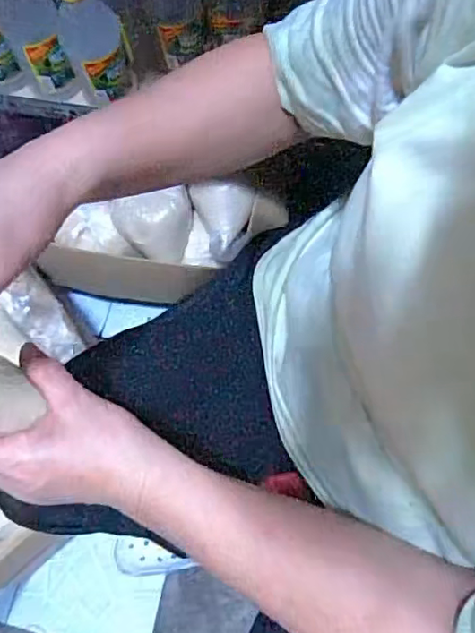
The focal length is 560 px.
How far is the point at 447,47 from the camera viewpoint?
22.1 cm

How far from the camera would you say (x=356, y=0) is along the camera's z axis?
270 millimetres

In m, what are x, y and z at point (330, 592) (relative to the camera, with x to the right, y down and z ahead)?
(0.049, 0.140, 0.337)

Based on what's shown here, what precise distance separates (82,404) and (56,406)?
16 millimetres

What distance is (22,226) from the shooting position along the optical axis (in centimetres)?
27.7

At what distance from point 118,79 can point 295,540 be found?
0.467 metres

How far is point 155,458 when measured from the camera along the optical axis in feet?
1.218

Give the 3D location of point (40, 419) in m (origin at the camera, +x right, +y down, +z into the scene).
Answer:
(-0.123, 0.057, 0.365)

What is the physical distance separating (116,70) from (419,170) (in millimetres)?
430

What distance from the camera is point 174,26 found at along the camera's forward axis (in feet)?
1.777

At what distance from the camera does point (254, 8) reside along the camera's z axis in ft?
1.730

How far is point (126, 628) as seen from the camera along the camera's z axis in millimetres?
861

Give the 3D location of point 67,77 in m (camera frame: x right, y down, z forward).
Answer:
(-0.193, -0.275, 0.587)

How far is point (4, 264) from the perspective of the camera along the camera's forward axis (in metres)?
0.274

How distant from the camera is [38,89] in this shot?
60.1 cm
